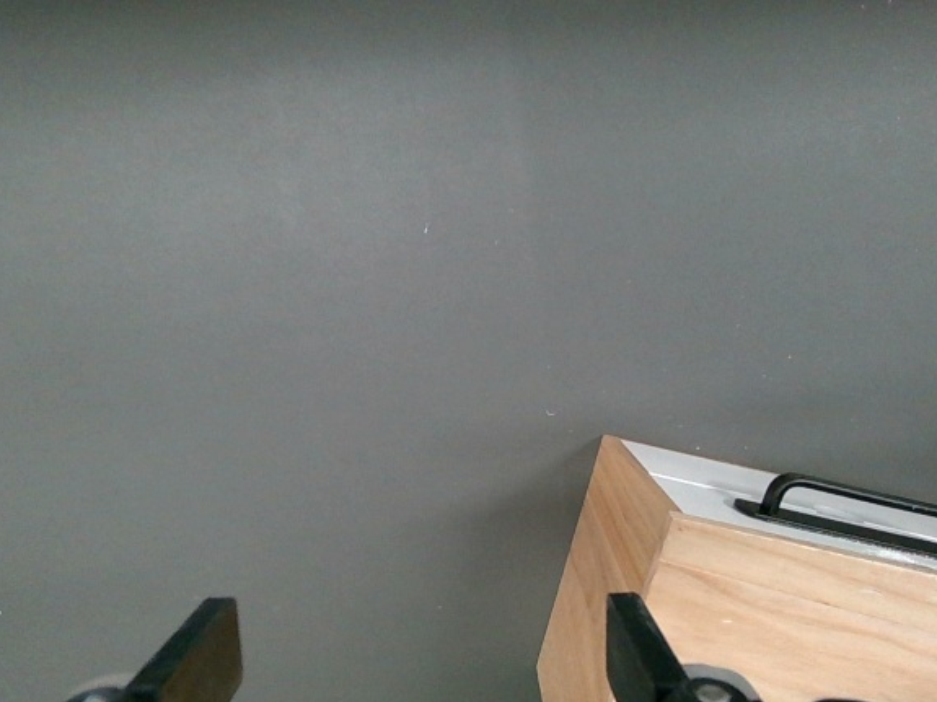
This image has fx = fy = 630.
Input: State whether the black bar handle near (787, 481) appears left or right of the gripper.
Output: right
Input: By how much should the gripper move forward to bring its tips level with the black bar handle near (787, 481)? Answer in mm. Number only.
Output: 279
